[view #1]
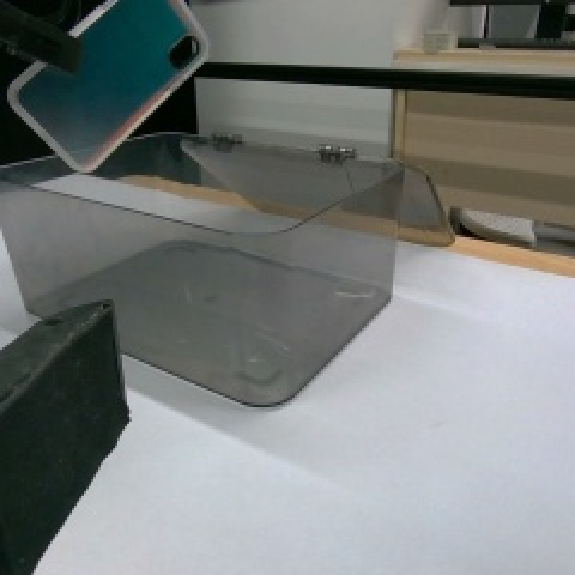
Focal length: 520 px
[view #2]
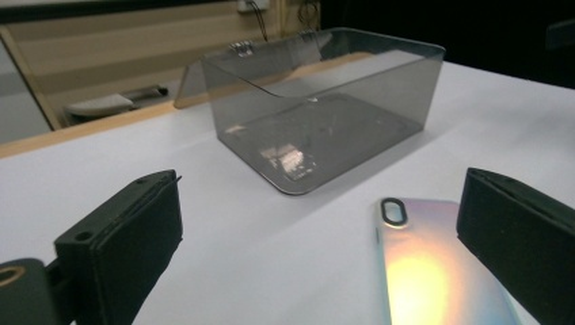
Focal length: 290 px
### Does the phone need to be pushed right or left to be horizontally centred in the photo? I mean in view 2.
Left.

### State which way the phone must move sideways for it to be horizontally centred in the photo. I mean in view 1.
Right.

